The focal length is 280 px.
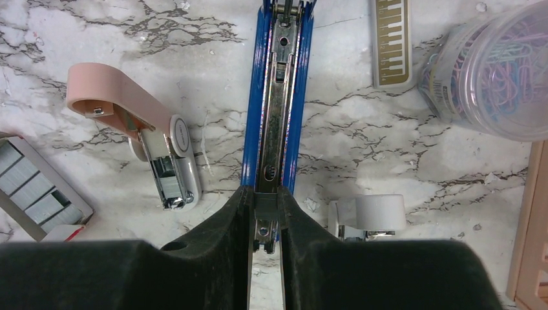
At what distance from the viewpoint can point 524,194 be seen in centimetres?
19.1

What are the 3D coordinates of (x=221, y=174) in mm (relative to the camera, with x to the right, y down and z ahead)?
(-36, 12, 191)

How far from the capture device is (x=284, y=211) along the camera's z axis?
0.104m

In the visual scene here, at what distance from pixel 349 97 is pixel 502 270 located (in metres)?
0.179

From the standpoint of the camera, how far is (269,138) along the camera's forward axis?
15.0cm

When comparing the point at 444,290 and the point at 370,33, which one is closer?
the point at 444,290

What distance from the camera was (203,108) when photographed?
0.179 m

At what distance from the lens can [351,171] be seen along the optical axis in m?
0.189

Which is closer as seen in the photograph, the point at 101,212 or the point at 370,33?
the point at 370,33

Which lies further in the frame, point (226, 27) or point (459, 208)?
point (459, 208)

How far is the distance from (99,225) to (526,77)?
0.278m

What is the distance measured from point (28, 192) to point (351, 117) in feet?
0.730

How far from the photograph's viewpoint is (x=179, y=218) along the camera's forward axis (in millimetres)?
200

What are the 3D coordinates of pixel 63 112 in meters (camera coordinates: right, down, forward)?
(-0.138, -0.029, 0.180)

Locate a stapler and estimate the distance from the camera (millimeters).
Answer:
(274, 97), 145 millimeters

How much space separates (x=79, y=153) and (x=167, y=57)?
0.294ft

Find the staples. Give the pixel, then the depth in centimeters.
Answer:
[35, 187], 18.8 centimeters

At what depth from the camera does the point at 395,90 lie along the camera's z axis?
174 millimetres

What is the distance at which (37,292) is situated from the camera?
3.1cm
